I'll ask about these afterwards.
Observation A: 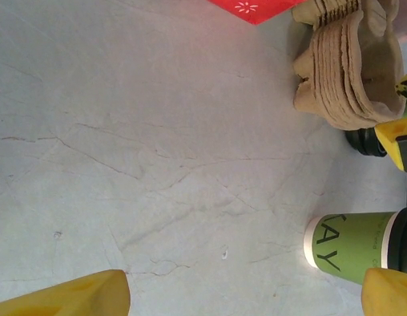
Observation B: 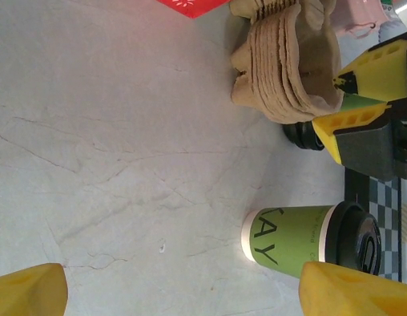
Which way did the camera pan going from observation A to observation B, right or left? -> Right
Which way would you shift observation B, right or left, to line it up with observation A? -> Right
